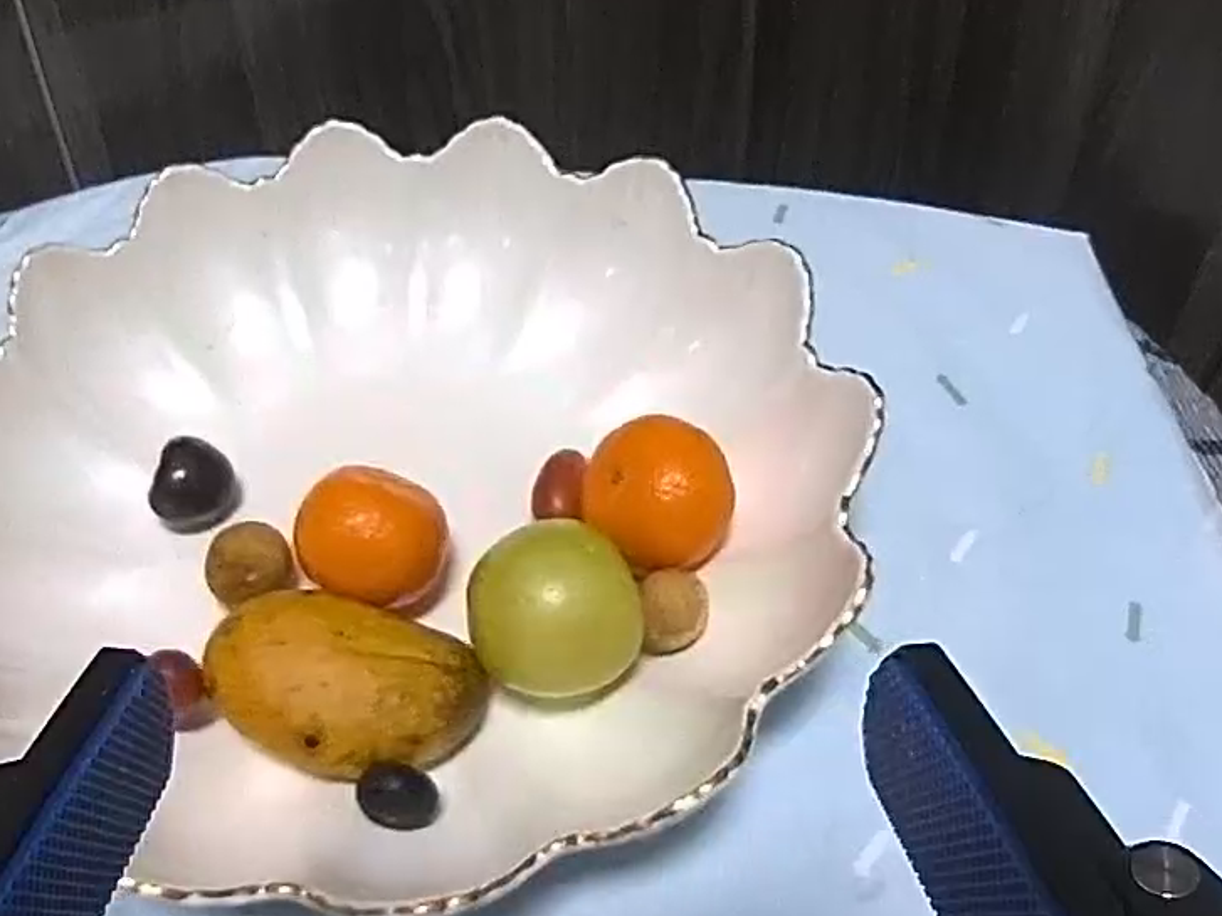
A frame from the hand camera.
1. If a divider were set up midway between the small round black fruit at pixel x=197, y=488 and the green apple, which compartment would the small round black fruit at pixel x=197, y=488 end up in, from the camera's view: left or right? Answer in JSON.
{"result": "left"}
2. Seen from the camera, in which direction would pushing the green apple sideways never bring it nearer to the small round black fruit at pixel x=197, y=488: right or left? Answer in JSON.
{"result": "right"}
